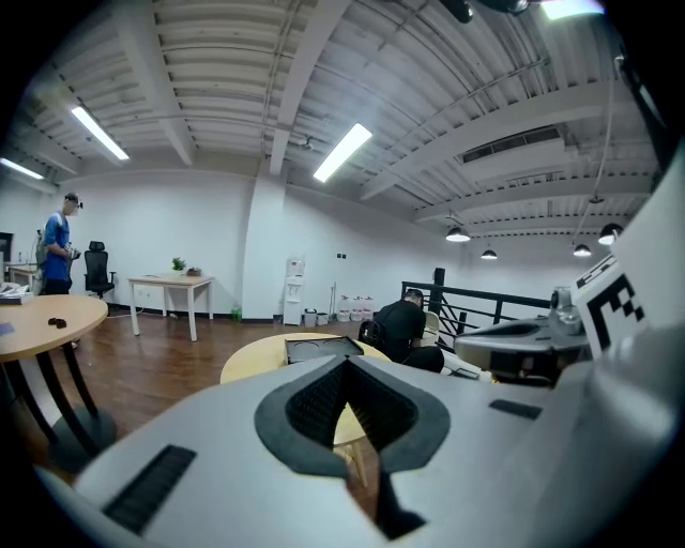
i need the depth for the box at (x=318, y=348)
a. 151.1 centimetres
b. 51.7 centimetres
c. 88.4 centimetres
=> b.
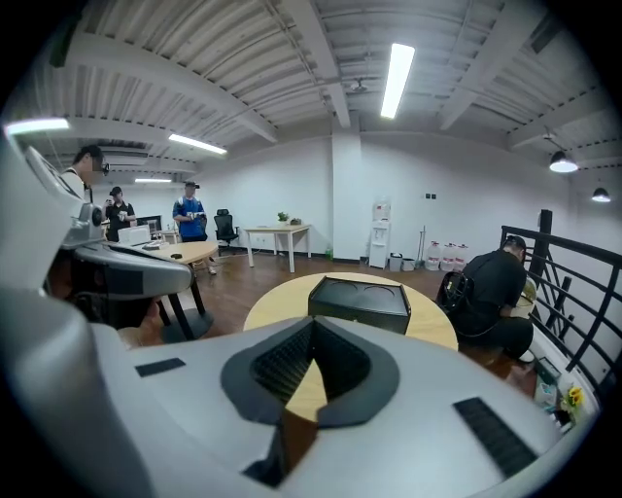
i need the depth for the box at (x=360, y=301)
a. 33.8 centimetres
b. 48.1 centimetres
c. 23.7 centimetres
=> a.
